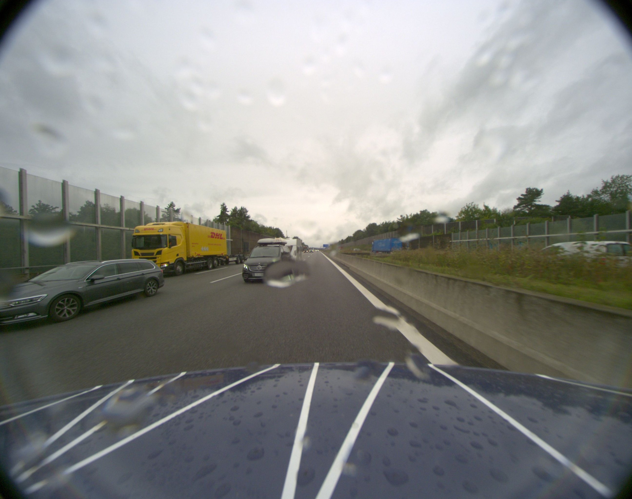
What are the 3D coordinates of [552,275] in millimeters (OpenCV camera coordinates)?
(4647, 471, 4376)

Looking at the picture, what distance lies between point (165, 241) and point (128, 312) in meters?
12.2

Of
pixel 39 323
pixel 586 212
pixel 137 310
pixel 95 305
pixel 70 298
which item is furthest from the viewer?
pixel 586 212

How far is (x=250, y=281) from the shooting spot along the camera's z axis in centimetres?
1043

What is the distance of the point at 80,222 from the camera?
14854 millimetres

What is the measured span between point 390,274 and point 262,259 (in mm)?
6442

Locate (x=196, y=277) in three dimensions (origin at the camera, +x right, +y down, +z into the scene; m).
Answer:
(-8.21, 1.76, 15.12)

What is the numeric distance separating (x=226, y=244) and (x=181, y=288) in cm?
1457

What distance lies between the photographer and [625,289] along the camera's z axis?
3.35m

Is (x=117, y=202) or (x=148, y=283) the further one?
(x=117, y=202)

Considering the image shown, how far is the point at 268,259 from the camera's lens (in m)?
10.9

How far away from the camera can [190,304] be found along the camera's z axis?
730cm

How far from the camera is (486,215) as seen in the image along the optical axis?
61.9 metres

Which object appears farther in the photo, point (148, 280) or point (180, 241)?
point (180, 241)

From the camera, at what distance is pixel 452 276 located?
233 inches

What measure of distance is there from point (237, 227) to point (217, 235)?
21.3 metres

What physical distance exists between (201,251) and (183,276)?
3.18 meters

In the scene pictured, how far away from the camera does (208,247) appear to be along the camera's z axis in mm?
20345

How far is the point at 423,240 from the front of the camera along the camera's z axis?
1948 inches

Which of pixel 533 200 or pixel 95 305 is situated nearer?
pixel 95 305

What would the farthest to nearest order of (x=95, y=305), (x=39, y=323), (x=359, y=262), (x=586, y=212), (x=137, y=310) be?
(x=586, y=212) → (x=359, y=262) → (x=137, y=310) → (x=95, y=305) → (x=39, y=323)

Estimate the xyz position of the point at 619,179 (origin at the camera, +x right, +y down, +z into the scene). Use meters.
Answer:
(71.52, -17.21, 52.46)

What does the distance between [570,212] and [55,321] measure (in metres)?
88.9
